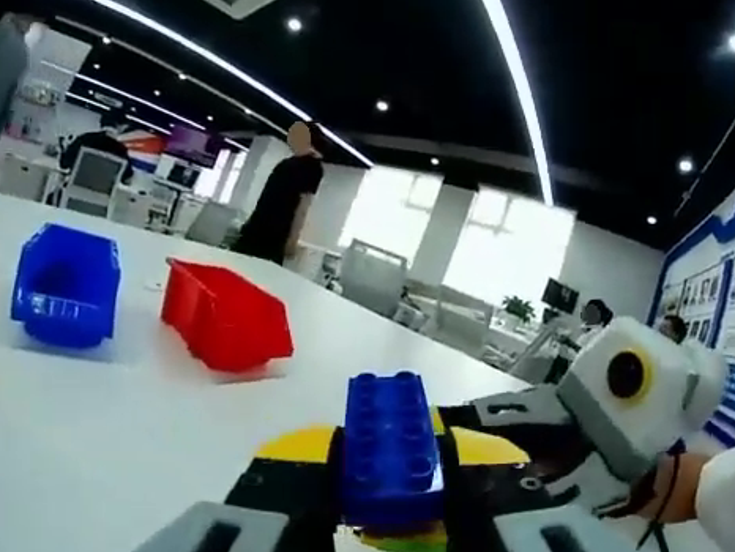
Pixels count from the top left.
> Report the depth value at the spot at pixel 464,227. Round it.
4.9 m
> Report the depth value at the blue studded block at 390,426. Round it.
0.1 m
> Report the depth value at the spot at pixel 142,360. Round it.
0.3 m
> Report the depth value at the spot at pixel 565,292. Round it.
4.0 m
